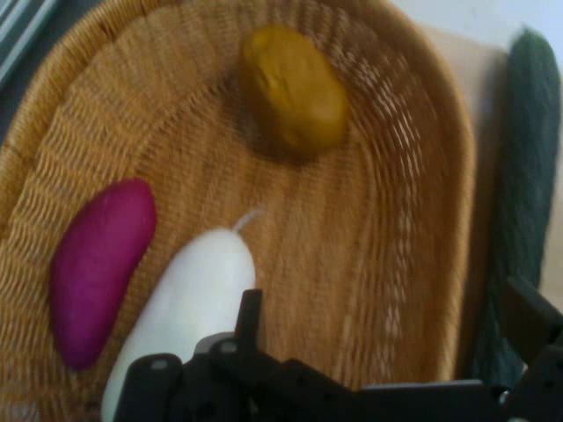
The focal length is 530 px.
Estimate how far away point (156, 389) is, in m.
0.111
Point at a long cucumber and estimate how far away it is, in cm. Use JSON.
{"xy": [529, 159], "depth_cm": 33.8}
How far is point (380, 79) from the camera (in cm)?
36.2
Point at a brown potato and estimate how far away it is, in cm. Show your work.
Position in the image: (294, 87)
Edges: (259, 28), (326, 150)
Size in the image = √((326 - 259)² + (150 - 28)²) = 139 px
Physical size ≈ 9.1 cm
Distance = focal length × physical size / size in the image = 530 × 9.1 / 139 = 34.7 cm
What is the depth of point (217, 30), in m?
0.383
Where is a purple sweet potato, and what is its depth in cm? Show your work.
Position in the image: (97, 264)
Edges: (57, 350), (133, 179)
Size in the image = √((133 - 57)² + (350 - 179)²) = 187 px
Physical size ≈ 10.9 cm
Distance = focal length × physical size / size in the image = 530 × 10.9 / 187 = 30.9 cm
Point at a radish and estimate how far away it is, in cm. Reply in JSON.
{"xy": [189, 299], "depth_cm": 28.8}
